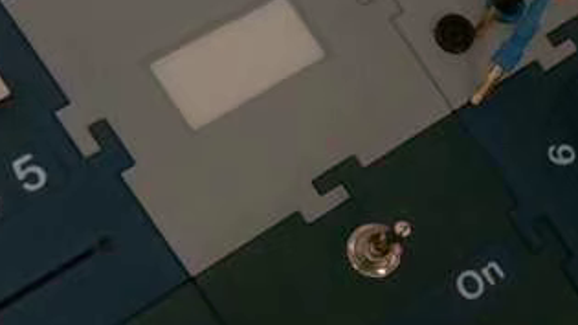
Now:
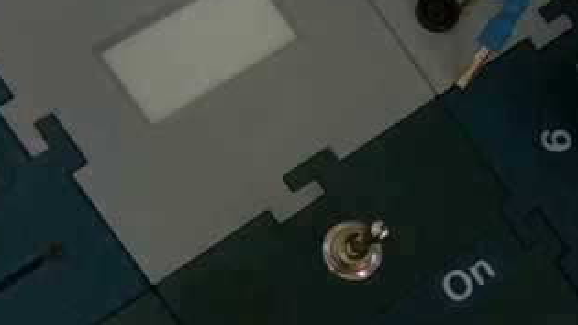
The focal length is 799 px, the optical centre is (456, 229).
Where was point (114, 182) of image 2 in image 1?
[159, 182]
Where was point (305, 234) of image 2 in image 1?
[331, 233]
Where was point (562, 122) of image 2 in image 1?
[567, 137]
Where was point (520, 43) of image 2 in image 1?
[529, 64]
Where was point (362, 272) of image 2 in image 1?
[382, 270]
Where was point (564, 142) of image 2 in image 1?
[568, 156]
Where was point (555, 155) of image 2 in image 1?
[560, 167]
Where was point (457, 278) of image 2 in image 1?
[470, 278]
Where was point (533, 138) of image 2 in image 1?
[540, 152]
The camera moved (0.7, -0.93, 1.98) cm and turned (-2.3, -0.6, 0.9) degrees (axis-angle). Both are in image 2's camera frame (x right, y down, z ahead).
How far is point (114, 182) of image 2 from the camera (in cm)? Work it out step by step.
In image 1: (159, 182)
Lens distortion: small
Corrected for the turn = (159, 182) rotated by (2.3, 0.6, -0.9) degrees = (167, 155)
Shift in x = 167 − 114 = 53 px
Pixels from centre = 167 − 456 = -289 px
Depth = (focal length × move right − pixels from centre × move ahead) ÷ shift = (799 × 0.7 − (-289) × 1.98) ÷ 53 = (559.3 − (-572.22)) ÷ 53 = 1131.52 ÷ 53 = 21.3 cm
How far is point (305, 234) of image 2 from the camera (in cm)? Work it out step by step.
In image 1: (331, 233)
Lens distortion: small
Corrected for the turn = (331, 233) rotated by (2.3, 0.6, -0.9) degrees = (339, 203)
Shift in x = 339 − 305 = 34 px
Pixels from centre = 339 − 456 = -117 px
Depth = (focal length × move right − pixels from centre × move ahead) ÷ shift = (799 × 0.7 − (-117) × 1.98) ÷ 34 = (559.3 − (-231.66)) ÷ 34 = 790.96 ÷ 34 = 23.3 cm
